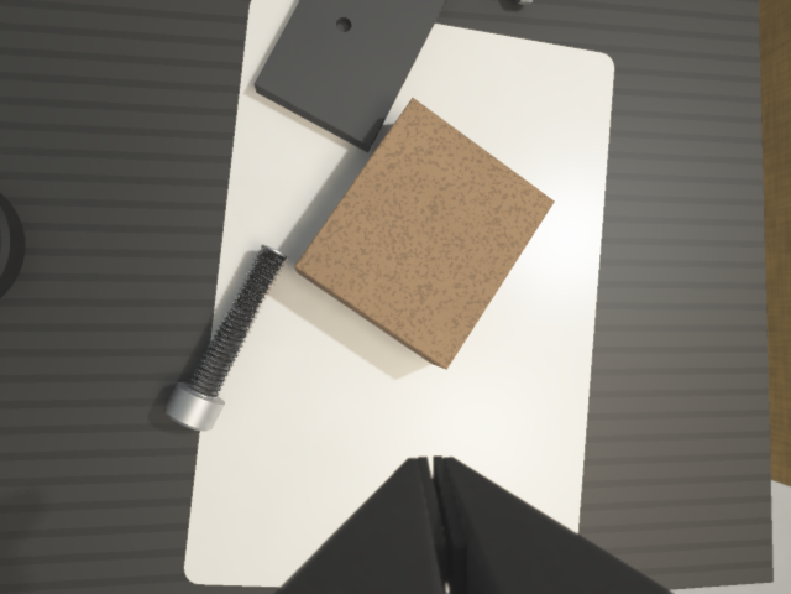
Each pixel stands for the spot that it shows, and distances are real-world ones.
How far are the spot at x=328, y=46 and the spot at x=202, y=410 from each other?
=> Around 24.3 centimeters
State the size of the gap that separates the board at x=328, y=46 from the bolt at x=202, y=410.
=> Around 8.9 centimeters
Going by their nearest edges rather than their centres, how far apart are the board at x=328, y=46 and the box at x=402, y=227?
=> Around 0.7 centimeters
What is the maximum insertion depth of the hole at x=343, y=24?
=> Around 0.7 centimeters
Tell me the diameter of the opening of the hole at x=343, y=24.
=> Around 1.0 centimeters
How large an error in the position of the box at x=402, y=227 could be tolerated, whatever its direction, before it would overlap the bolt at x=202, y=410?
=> Around 0.7 centimeters
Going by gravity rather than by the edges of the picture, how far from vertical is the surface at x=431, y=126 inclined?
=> Around 90 degrees
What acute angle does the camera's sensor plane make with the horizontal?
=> Around 9 degrees
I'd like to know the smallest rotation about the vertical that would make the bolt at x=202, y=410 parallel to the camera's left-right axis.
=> Around 64 degrees
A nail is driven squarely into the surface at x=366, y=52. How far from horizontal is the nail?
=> Around 90 degrees
